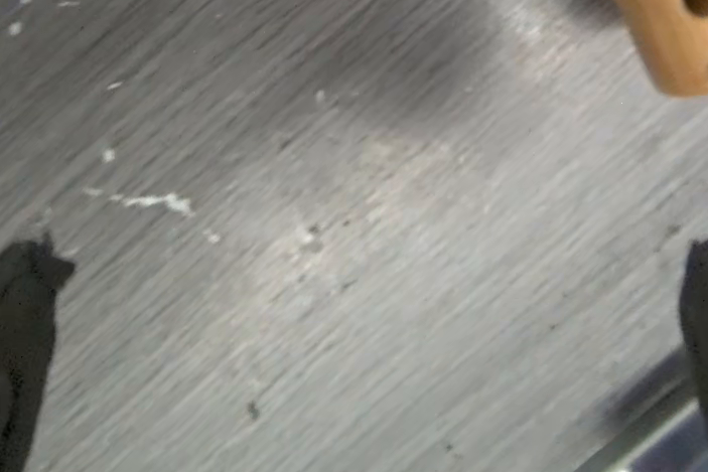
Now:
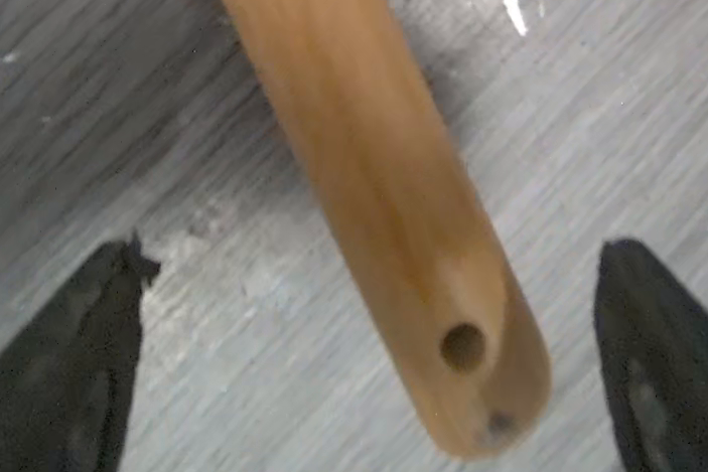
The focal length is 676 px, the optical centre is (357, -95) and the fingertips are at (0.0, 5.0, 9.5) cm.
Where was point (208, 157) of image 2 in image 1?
out of view
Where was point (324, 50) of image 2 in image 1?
out of view
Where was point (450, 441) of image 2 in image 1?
[684, 77]
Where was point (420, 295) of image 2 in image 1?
out of view
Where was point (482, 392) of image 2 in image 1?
out of view
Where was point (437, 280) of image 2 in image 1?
out of view
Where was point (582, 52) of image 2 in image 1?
out of view
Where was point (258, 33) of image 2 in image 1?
out of view
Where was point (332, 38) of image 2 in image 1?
out of view
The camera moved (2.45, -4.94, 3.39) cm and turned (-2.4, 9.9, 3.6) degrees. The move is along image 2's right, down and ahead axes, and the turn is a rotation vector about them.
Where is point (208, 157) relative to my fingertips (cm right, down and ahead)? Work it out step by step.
Same point in image 1: out of view, so can't triangulate
Depth by eye ≈ 11.4 cm
Right of the camera ≈ -2.5 cm
Down from the camera ≈ 4.0 cm
Offset = (right, down, depth) − fingertips = (-2.5, 4.0, 11.4) − (0.0, 5.0, 9.5) = (-2.5, -1.0, 1.9) cm
Between the fingers? no
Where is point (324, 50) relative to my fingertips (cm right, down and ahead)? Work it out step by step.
Same point in image 1: out of view, so can't triangulate
Depth by eye ≈ 9.2 cm
Right of the camera = (x − centre x) × depth ÷ focal length = (324 − 357) × 9.2 ÷ 676 = -0.4 cm
Down from the camera = (y − centre y) × depth ÷ focal length = (50 − (-95)) × 9.2 ÷ 676 = 2.0 cm
Offset = (right, down, depth) − fingertips = (-0.4, 2.0, 9.2) − (0.0, 5.0, 9.5) = (-0.4, -3.0, -0.3) cm
Between the fingers? no
